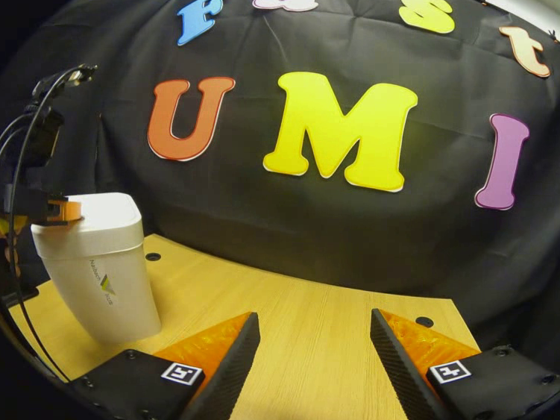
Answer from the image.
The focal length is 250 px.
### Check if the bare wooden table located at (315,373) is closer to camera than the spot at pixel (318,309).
yes

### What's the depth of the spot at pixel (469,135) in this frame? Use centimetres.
45.2cm

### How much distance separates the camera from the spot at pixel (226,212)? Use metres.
0.711m

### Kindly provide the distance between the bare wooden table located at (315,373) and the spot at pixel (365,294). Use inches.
13.5in

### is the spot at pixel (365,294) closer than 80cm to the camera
yes

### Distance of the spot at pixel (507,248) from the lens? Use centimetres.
46.9cm

